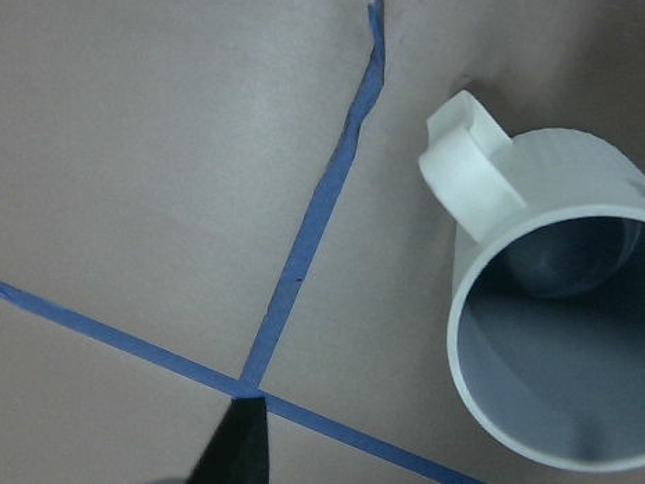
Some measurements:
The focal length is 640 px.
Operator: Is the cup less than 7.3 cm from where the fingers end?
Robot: no
